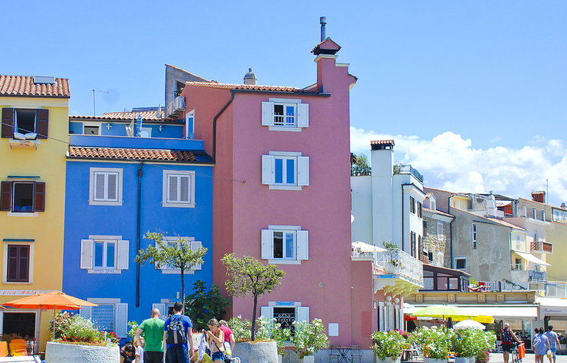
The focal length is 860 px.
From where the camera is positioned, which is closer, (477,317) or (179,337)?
(179,337)

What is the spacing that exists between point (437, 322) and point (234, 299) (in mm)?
30921

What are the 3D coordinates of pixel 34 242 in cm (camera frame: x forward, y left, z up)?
(3360, 990, -244)

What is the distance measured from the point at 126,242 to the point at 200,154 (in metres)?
5.50

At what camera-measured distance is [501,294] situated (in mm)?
55406

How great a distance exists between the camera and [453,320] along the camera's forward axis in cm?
5311

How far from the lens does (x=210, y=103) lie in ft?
127

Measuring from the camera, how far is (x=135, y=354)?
720 inches

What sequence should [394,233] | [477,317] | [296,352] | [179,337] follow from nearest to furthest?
[179,337]
[296,352]
[477,317]
[394,233]

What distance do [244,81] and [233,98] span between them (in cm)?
1462

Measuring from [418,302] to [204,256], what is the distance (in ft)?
74.7

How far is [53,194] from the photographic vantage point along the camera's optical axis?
113 ft

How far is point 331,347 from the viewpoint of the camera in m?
34.3

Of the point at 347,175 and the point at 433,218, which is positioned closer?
the point at 347,175

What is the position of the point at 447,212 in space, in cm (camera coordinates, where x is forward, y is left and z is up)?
(7211, -1354, -253)

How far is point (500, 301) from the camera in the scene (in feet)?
181

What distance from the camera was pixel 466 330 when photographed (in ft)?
108

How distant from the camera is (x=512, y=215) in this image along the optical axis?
8051cm

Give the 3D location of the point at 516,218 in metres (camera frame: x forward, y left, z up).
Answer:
(77.28, -20.58, -3.31)

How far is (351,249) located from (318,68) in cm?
777

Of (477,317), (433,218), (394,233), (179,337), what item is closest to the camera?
(179,337)

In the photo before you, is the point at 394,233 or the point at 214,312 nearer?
the point at 214,312

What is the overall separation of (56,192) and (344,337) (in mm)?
13064
